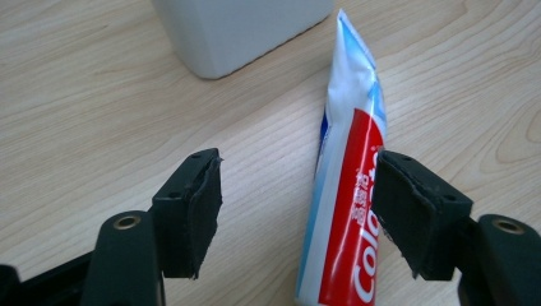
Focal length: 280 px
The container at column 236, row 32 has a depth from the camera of 19 cm.
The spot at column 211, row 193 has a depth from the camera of 9 cm.
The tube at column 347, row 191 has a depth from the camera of 14 cm.
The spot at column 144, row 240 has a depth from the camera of 6 cm.
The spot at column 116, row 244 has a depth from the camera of 6 cm.
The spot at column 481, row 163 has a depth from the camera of 18 cm.
